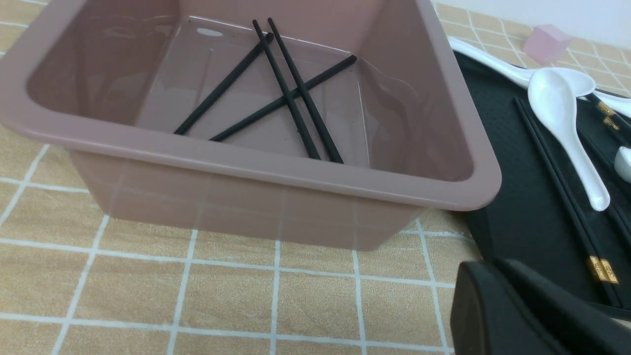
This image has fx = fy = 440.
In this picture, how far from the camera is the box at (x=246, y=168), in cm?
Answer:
18 cm
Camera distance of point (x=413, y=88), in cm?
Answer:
31 cm
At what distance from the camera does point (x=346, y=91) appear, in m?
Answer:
0.40 m
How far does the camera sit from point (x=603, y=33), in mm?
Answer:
644 mm
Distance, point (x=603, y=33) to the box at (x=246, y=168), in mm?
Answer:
677 mm
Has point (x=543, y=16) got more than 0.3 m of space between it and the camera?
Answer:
yep
